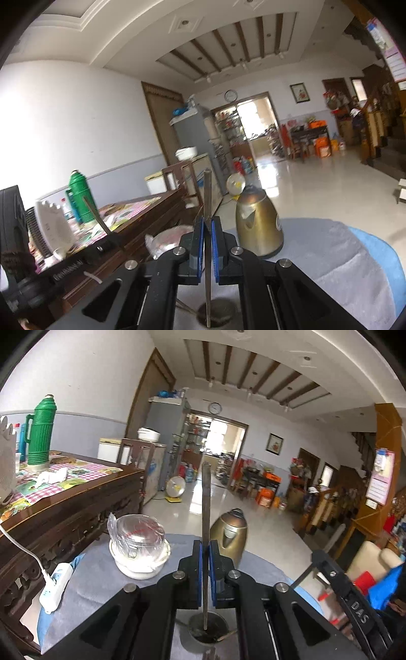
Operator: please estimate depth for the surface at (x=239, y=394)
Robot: approximately 133.3 inches
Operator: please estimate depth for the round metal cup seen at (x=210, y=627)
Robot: approximately 9.6 inches
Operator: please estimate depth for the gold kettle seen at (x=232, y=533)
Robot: approximately 17.9 inches
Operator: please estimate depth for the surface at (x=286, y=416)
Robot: approximately 143.6 inches
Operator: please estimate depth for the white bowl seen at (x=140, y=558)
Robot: approximately 14.0 inches
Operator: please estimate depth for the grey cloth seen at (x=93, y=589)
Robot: approximately 11.8 inches
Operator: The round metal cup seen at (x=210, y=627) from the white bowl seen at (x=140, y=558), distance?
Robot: approximately 9.3 inches
